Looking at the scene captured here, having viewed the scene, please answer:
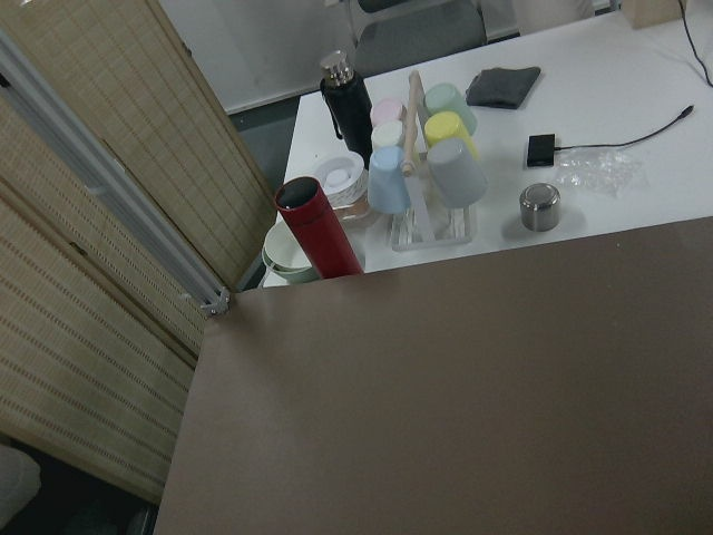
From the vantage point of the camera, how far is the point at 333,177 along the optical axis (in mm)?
868

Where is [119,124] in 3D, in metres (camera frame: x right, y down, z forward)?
(-0.509, -0.314, 1.112)

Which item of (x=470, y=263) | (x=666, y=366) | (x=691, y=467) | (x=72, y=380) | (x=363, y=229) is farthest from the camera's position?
(x=72, y=380)

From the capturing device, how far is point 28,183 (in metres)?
0.916

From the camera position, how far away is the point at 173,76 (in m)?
1.221

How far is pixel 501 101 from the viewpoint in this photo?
960mm

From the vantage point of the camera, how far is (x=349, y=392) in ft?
2.038

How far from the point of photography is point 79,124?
583 mm

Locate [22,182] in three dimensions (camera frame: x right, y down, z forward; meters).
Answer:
(-0.586, -0.155, 0.906)

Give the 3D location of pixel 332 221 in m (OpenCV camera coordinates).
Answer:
(-0.034, -0.068, 0.715)

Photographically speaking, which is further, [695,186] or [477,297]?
[695,186]

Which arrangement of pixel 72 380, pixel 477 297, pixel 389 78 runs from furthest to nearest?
pixel 389 78 > pixel 72 380 > pixel 477 297

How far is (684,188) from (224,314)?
2.241ft

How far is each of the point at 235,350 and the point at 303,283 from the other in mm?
140

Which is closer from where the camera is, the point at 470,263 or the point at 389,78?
the point at 470,263

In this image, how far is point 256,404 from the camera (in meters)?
0.654

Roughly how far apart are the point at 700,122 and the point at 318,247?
0.622 metres

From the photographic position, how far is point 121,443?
1074 mm

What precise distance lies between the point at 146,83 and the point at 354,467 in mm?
990

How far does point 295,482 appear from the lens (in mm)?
567

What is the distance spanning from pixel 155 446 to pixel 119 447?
0.099 m

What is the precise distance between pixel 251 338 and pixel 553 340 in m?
0.402

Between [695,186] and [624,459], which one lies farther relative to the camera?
[695,186]
